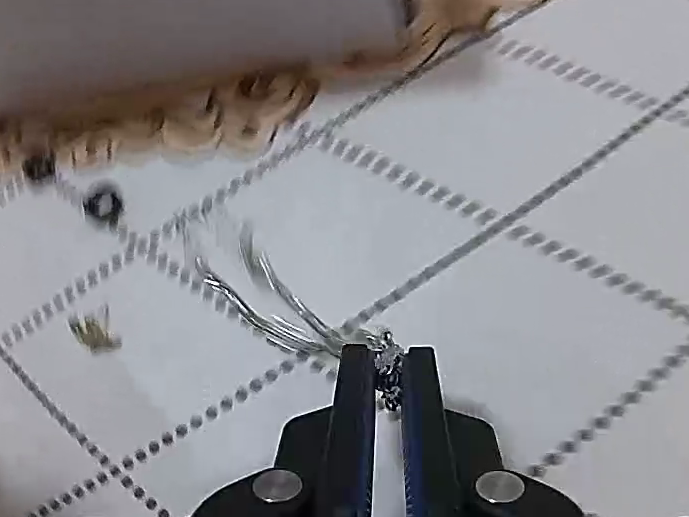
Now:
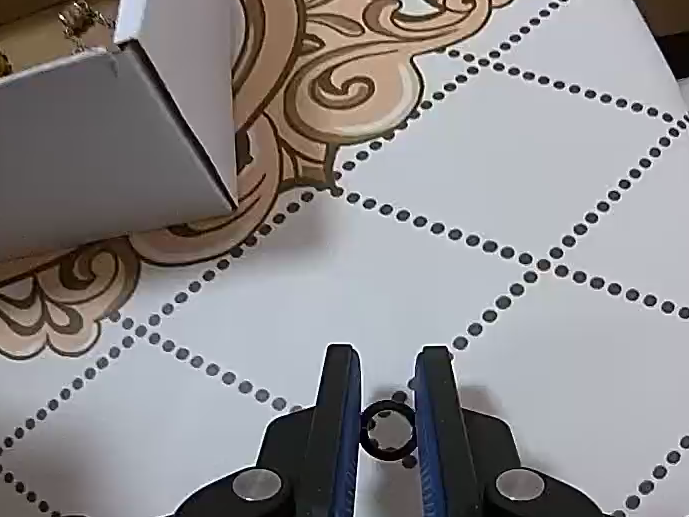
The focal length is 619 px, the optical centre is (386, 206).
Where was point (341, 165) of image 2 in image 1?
[497, 23]
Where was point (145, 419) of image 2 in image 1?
[313, 205]
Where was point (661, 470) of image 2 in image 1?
out of view
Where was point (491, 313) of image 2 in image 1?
[621, 139]
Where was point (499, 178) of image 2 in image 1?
[627, 44]
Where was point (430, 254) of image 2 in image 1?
[572, 91]
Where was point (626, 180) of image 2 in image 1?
out of view
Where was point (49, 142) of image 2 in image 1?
out of view
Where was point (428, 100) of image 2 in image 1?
out of view
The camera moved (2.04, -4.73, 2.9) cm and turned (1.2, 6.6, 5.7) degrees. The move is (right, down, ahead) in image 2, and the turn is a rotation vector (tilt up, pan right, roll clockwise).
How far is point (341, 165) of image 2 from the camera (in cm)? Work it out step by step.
Match in image 1: (497, 23)
Lens distortion: too large to triangulate
Depth ≈ 16.9 cm
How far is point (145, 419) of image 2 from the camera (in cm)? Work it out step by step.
Match in image 1: (313, 205)
Lens distortion: too large to triangulate
Depth ≈ 14.0 cm
